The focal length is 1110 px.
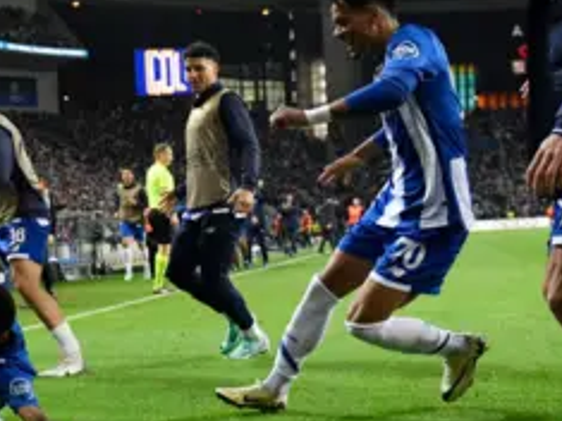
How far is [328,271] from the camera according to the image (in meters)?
5.71

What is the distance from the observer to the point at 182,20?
60955 mm

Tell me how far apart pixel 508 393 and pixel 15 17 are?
168 feet

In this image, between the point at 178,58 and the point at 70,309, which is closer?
the point at 70,309

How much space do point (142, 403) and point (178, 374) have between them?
4.45 feet

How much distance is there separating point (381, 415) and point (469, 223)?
109cm

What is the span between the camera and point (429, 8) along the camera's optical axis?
62593 millimetres

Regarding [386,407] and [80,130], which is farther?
[80,130]

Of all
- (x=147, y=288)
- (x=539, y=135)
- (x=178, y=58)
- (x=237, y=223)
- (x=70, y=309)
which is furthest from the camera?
(x=178, y=58)

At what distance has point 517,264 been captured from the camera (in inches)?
811

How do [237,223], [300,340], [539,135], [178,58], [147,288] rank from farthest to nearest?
[178,58]
[147,288]
[237,223]
[300,340]
[539,135]

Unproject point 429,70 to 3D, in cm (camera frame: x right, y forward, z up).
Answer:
(68, 526, 65)

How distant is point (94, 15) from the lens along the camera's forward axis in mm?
60171

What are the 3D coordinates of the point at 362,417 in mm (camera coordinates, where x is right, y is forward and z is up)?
(400, 5721, -1042)

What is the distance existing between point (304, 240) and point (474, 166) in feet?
53.5

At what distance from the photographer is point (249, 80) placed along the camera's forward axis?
201 ft

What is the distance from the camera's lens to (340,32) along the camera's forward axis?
5729 millimetres

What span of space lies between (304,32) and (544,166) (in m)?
59.3

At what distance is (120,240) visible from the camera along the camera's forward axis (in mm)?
30207

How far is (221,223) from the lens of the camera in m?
8.12

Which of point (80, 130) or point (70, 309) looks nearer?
point (70, 309)

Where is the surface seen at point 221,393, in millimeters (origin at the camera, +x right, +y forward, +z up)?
(-325, 5969, -980)

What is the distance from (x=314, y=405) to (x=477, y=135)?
182 feet
